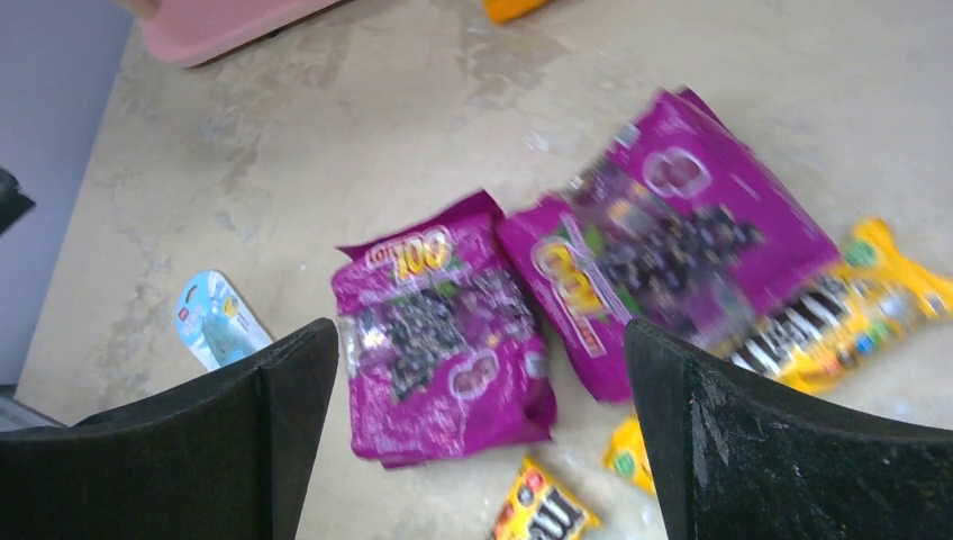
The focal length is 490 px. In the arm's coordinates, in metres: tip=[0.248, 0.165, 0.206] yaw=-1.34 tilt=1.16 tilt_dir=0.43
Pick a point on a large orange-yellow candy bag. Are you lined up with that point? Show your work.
Large orange-yellow candy bag: pixel (878, 295)
Spot straight below the gripper: (584, 355)
Gap right in the image ≈ 0.154 m
Gap up in the image ≈ 0.032 m
Image right, in the arm's axes = (cos(yaw), sin(yaw)) = (cos(-1.34), sin(-1.34)) = (0.229, -0.973)
Image up, in the arm's axes = (-sin(yaw), cos(yaw)) = (0.973, 0.229)
Move = gap right × image right + gap up × image up = 0.154 × (0.229, -0.973) + 0.032 × (0.973, 0.229) = (0.066, -0.143) m
New position = tip + move = (0.248, 0.165) + (0.066, -0.143) = (0.314, 0.022) m
Distance to move = √(0.066² + (-0.143)²) = 0.157 m
Lined up (within 0.02 m)? 0.157 ≥ 0.02, so no
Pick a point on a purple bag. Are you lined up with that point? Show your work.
Purple bag: pixel (677, 241)
Spot straight below the gripper: (584, 355)
Gap right in the image ≈ 0.055 m
Gap up in the image ≈ 0.055 m
Image right, in the arm's axes = (cos(yaw), sin(yaw)) = (cos(-1.34), sin(-1.34)) = (0.229, -0.973)
Image up, in the arm's axes = (-sin(yaw), cos(yaw)) = (0.973, 0.229)
Move = gap right × image right + gap up × image up = 0.055 × (0.229, -0.973) + 0.055 × (0.973, 0.229) = (0.066, -0.041) m
New position = tip + move = (0.248, 0.165) + (0.066, -0.041) = (0.314, 0.124) m
Distance to move = √(0.066² + (-0.041)²) = 0.078 m
Lined up (within 0.02 m)? 0.078 ≥ 0.02, so no
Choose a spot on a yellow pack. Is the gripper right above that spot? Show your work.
Yellow pack: pixel (544, 514)
Spot straight below the gripper: (584, 355)
Gap right in the image ≈ -0.037 m
Gap up in the image ≈ -0.096 m
Image right, in the arm's axes = (cos(yaw), sin(yaw)) = (cos(-1.34), sin(-1.34)) = (0.229, -0.973)
Image up, in the arm's axes = (-sin(yaw), cos(yaw)) = (0.973, 0.229)
Move = gap right × image right + gap up × image up = -0.037 × (0.229, -0.973) + (-0.096) × (0.973, 0.229) = (-0.102, 0.014) m
New position = tip + move = (0.248, 0.165) + (-0.102, 0.014) = (0.146, 0.179) m
Distance to move = √((-0.102)² + 0.014²) = 0.103 m
Lined up (within 0.02 m)? 0.103 ≥ 0.02, so no
